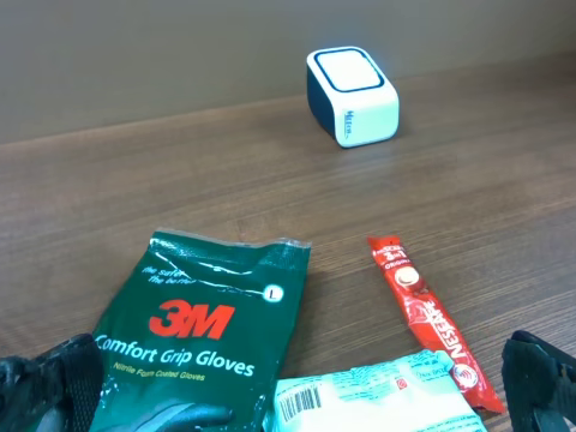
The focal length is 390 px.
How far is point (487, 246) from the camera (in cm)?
34.4
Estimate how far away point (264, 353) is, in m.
0.238
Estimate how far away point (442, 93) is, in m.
0.622
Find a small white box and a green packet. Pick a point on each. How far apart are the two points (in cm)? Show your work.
Small white box: at (349, 89), depth: about 46.7 cm
Green packet: at (192, 334), depth: about 25.3 cm
Gap in the image plane: about 26.2 cm
Depth gap = 46.7 - 25.3 = 21.4 cm
Total distance = sqrt(gap in the image plane^2 + depth gap^2) = sqrt(26.2^2 + 21.4^2) = 33.8 cm
